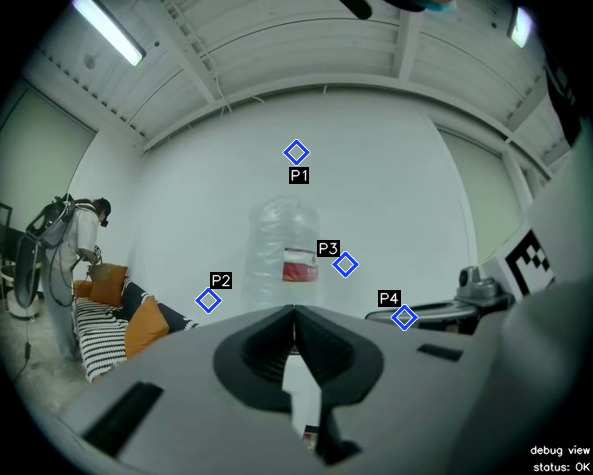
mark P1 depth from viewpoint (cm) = 85.0
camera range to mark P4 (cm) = 9.1
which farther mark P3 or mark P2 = mark P2
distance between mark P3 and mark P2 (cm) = 83.2
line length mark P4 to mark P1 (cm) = 99.4
